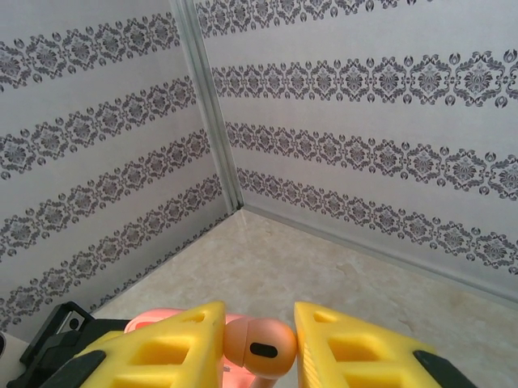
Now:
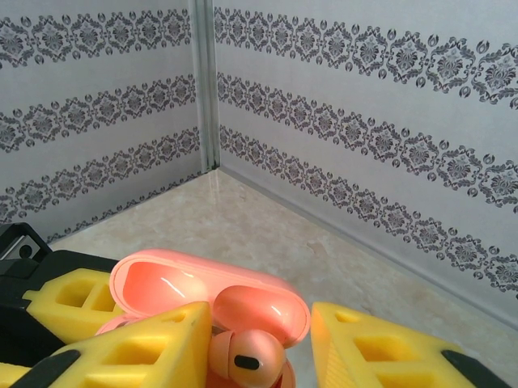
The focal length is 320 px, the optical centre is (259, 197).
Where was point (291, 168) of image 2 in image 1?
[309, 196]
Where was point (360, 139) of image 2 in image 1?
[365, 159]
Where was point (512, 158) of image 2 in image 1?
[513, 152]
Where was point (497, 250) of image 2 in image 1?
out of view
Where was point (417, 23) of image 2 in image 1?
[390, 49]
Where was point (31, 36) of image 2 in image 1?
[64, 132]
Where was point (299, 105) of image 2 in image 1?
[303, 138]
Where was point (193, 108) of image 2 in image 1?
[210, 158]
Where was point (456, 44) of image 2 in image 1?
[430, 61]
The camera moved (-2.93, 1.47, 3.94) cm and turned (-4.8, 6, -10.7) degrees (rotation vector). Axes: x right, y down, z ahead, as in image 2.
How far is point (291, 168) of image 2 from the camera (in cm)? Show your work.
Match in image 1: (309, 196)
Lens distortion: small
Without the rotation = (309, 196) rotated by (4.8, -6, 10.7) degrees = (277, 176)
Shift in x = 277 - 291 = -14 px
Pixels from centre = 277 - 259 = 18 px
Depth = (focal length · move right - pixels from centre · move ahead) / shift = (320 · (-2.93) - 18 · 3.94) / (-14) = (-937.6 - 70.92) / (-14) = -1008.52 / (-14) = 72.0 cm
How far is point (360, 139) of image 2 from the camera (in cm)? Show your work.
Match in image 1: (365, 159)
Lens distortion: small
Without the rotation = (365, 159) rotated by (4.8, -6, 10.7) degrees = (338, 150)
Shift in x = 338 - 360 = -22 px
Pixels from centre = 338 - 259 = 79 px
Depth = (focal length · move right - pixels from centre · move ahead) / shift = (320 · (-2.93) - 79 · 3.94) / (-22) = (-937.6 - 311.26) / (-22) = -1248.86 / (-22) = 56.8 cm
